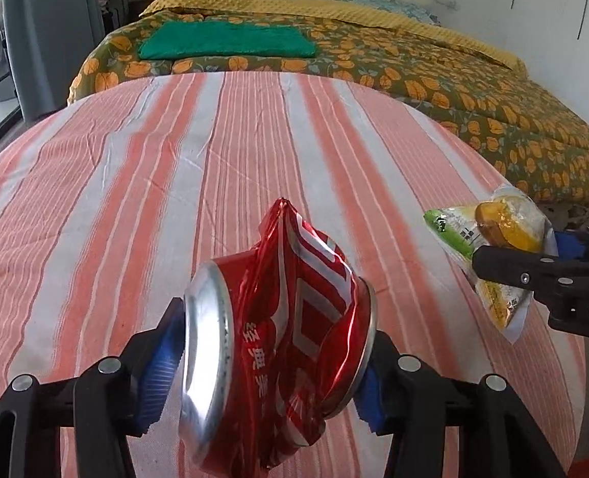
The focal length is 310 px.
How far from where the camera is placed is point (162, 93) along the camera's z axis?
0.36 metres

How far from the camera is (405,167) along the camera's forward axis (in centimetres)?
31.5

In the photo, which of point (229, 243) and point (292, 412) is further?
point (229, 243)

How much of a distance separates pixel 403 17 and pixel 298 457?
148.4cm

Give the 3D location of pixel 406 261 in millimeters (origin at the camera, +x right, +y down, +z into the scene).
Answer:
(84, 17, 224)

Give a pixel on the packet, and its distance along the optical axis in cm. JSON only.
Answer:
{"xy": [491, 245], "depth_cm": 14.8}

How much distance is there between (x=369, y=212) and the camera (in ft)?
0.83

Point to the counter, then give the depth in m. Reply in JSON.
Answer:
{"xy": [97, 173], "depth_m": 0.242}

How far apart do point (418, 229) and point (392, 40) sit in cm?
88.0

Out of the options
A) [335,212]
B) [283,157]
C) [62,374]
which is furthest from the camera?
[283,157]

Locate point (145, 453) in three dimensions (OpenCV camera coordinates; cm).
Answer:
(-6.9, 10.6, 11.3)

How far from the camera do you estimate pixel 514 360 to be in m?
0.17

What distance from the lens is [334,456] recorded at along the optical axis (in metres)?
0.13

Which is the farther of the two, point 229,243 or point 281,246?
point 229,243

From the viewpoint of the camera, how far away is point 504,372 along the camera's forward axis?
16.8cm

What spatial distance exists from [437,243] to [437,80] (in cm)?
50.9

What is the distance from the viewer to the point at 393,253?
0.745 ft

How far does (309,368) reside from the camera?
3.37 inches

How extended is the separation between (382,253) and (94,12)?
2059mm

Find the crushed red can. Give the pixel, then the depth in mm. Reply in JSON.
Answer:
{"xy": [276, 346], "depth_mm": 82}
